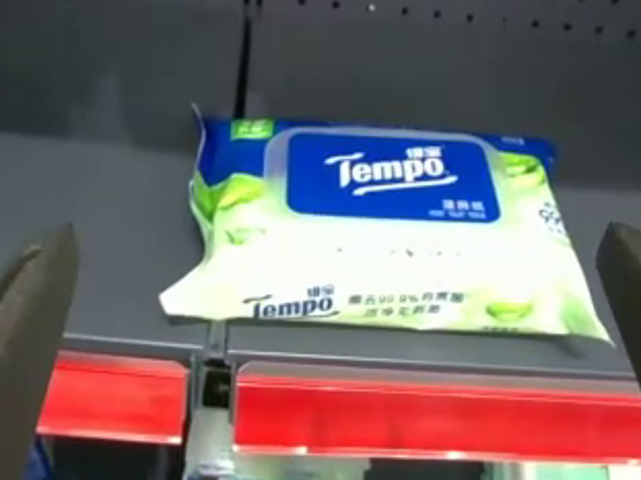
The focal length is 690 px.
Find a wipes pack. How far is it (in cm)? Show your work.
Position in the image: (382, 227)
Edge pixels: (196, 217), (565, 236)
Apparent size = √((565 − 196)² + (236 − 217)²) = 369 px
Physical size ≈ 17.2 cm
Distance from the camera = focal length × physical size / apparent size = 690 × 17.2 / 369 = 32.2 cm
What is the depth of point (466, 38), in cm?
50.3
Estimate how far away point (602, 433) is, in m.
0.339
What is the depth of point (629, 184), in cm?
42.0
